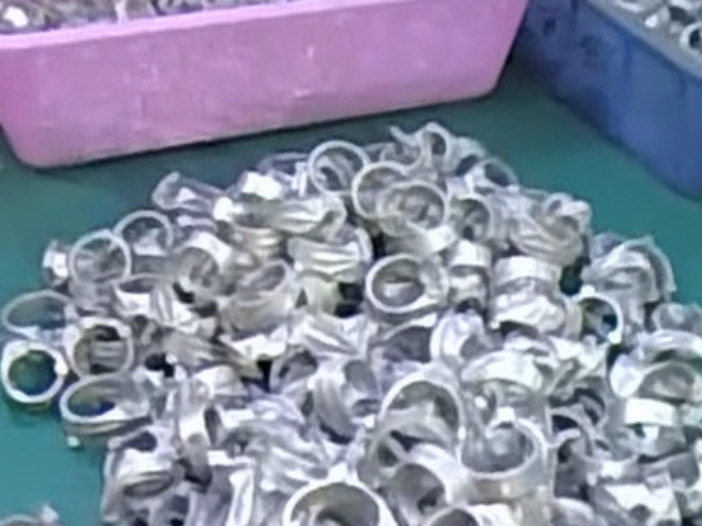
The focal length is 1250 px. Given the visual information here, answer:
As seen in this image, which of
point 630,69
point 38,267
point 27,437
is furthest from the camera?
point 630,69

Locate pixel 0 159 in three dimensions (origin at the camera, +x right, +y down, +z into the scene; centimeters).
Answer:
(-16.0, -4.8, 59.5)

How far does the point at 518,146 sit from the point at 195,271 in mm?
233

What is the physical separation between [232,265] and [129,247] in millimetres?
52

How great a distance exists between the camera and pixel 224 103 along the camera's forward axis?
2.001 ft

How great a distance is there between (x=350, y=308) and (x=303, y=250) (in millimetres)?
27

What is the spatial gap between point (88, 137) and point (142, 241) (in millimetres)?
122

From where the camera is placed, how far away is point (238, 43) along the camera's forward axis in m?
0.62

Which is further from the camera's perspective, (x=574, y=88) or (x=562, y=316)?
(x=574, y=88)

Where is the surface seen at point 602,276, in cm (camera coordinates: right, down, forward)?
(9.9, 0.6, 49.2)

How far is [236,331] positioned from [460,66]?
0.24 m

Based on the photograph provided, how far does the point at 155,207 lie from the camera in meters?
0.53

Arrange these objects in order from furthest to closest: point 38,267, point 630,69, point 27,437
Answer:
1. point 630,69
2. point 38,267
3. point 27,437

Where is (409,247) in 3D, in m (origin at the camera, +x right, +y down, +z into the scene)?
(0.022, -0.006, 0.463)

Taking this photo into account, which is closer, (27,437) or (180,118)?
(27,437)

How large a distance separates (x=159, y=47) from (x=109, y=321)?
0.654 ft

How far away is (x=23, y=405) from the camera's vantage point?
453 mm

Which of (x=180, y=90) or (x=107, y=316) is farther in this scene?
(x=180, y=90)

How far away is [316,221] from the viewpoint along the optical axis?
0.46 meters

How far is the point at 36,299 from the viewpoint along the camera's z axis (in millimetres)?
489

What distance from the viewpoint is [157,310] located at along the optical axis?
0.47m

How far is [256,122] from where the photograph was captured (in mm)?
615

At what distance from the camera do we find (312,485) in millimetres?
342
